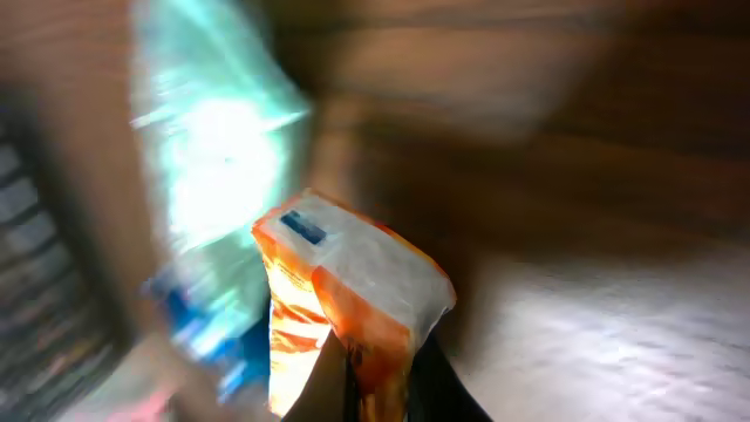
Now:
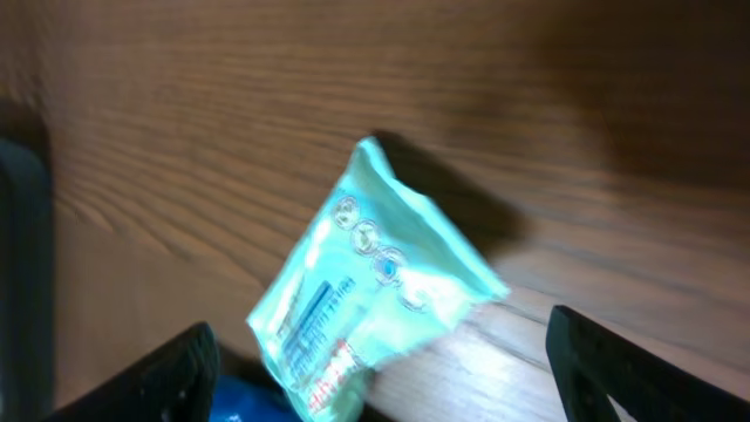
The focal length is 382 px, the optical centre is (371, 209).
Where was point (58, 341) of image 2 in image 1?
[116, 266]
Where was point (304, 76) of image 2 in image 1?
out of view
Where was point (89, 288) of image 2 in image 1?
[109, 216]
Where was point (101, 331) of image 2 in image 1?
[130, 252]
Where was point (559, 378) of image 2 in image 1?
on the gripper
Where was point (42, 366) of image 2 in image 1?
[113, 287]
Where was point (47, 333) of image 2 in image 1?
[105, 260]
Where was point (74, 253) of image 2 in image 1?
[89, 187]
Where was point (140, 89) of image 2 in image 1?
out of view
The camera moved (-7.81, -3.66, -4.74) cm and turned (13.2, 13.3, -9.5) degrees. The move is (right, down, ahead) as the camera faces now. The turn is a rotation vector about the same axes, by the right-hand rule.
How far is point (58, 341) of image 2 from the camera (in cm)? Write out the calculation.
Same point in image 1: (116, 266)
Lens distortion: small
Without the rotation = (116, 266) rotated by (-13.2, -13.3, 9.5) degrees = (-78, 320)
Disparity in x = -78 − 58 = -136 px
Pixels from centre = -78 − 371 = -449 px
Depth = (focal length × move right − pixels from centre × move ahead) ÷ disparity = (382 × (-7.81) − (-449) × (-4.74)) ÷ (-136) = (-2983.42 − 2128.26) ÷ (-136) = -5111.68 ÷ (-136) = 37.6 cm
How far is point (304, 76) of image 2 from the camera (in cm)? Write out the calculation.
Same point in image 1: out of view, so can't triangulate
Depth ≈ 18.9 cm
